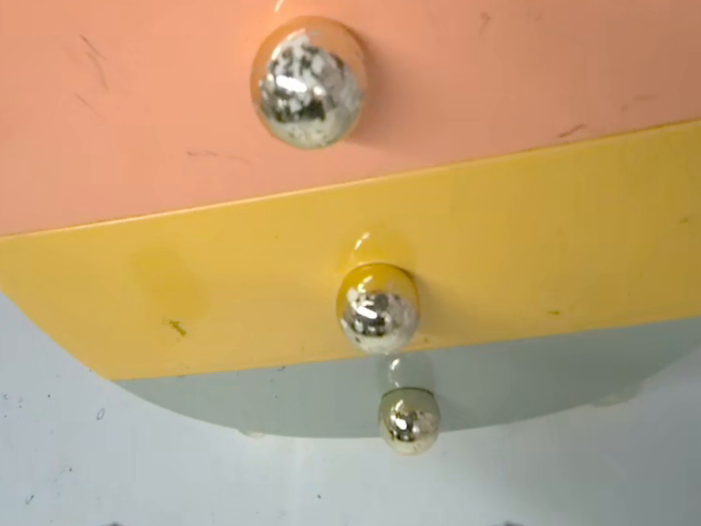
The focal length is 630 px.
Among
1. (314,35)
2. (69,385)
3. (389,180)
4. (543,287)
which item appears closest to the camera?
(314,35)

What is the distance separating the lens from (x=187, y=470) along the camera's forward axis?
30.7cm

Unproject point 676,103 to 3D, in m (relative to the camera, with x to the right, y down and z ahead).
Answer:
(0.067, -0.031, 0.134)

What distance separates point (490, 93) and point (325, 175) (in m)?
0.04

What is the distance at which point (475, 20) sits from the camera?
117mm

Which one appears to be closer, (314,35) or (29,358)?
(314,35)

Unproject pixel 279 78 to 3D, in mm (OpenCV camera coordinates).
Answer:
(-13, -32, 114)

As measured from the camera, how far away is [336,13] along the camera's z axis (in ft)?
0.38

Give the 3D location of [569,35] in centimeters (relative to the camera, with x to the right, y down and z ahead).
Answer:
(4.2, -4.1, 12.1)

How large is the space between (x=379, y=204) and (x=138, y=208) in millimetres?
60

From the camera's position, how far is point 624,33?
0.12m

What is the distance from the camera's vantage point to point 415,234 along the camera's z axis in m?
0.16

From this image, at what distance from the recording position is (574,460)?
0.916 ft

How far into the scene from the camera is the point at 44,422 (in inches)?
13.17

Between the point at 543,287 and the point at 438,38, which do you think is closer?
the point at 438,38

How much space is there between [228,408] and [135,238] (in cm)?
9.4

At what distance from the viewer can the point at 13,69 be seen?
12.2 cm

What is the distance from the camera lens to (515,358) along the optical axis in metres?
0.21

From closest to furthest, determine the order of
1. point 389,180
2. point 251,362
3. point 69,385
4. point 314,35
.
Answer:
point 314,35 → point 389,180 → point 251,362 → point 69,385

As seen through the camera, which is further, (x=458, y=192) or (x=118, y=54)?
(x=458, y=192)

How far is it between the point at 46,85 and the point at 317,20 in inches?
2.34

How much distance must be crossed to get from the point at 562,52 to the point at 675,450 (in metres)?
0.21
